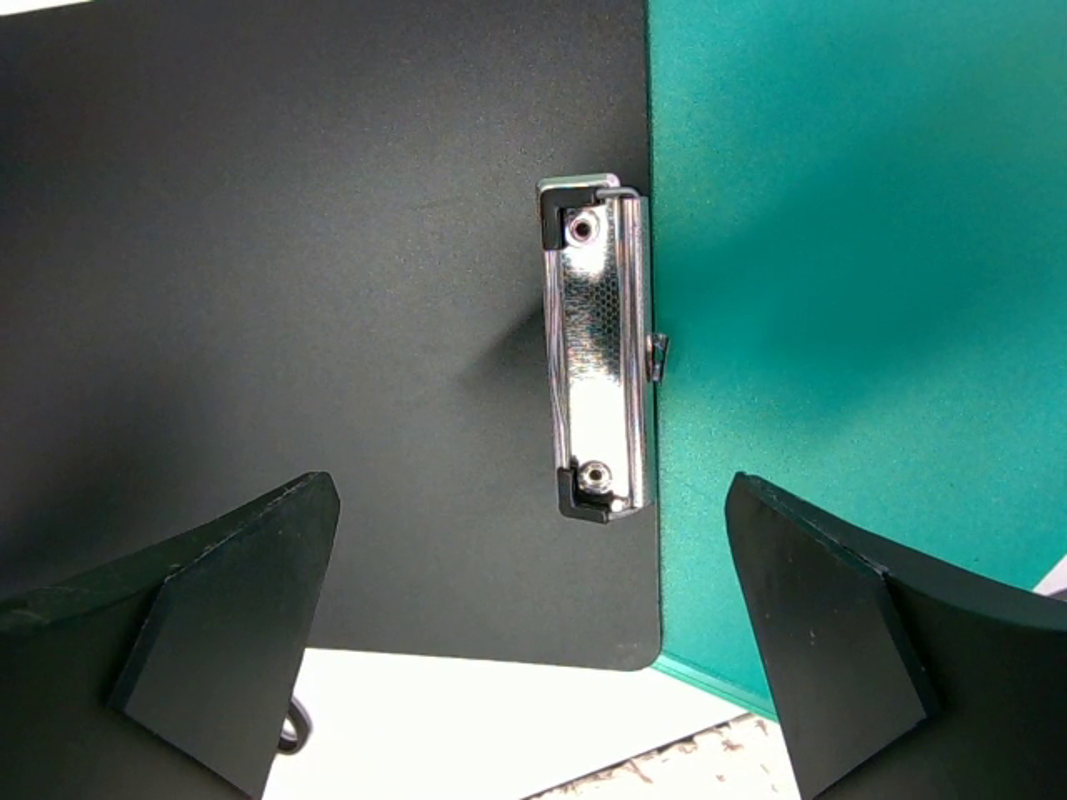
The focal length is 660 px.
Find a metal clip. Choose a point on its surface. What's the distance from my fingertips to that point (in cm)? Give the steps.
Where the fingertips would meet: pixel (527, 489), depth ~ 14.9 cm
Metal clip: pixel (599, 350), depth ~ 17.4 cm
Forward = object depth - fingertip depth = 17.4 - 14.9 = 2.5 cm
Right of the fingertips ~ 1.9 cm
Down from the fingertips ~ -3.3 cm
Straight-line distance = sqrt(forward**2 + right**2 + down**2) = sqrt(2.5**2 + 1.9**2 + (-3.3)**2) = 4.6 cm
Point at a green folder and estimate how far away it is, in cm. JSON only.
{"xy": [834, 334], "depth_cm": 17.6}
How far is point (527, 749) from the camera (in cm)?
27.9
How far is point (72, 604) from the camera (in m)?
0.075
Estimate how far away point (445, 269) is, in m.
0.198
